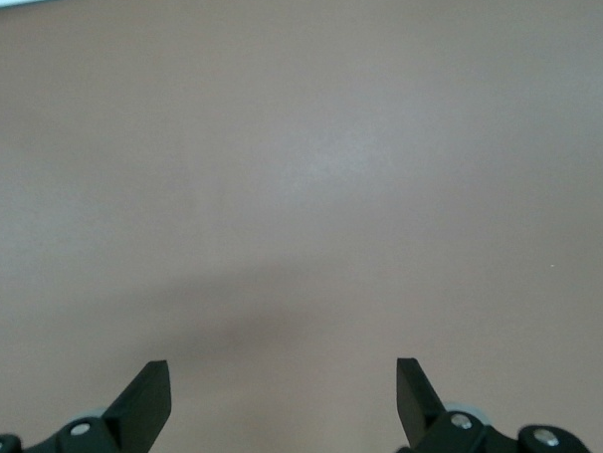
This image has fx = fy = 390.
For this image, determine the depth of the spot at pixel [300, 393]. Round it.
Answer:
Approximately 65 centimeters.
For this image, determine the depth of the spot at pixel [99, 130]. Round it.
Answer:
Approximately 63 centimeters.
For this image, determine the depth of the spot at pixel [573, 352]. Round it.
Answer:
Approximately 66 centimeters.
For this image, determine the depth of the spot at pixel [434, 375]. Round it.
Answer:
Approximately 65 centimeters.
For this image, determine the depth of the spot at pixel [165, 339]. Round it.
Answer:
Approximately 64 centimeters.
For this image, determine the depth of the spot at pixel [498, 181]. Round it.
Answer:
Approximately 64 centimeters.
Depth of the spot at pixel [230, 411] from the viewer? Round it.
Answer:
It's roughly 65 centimeters from the lens.
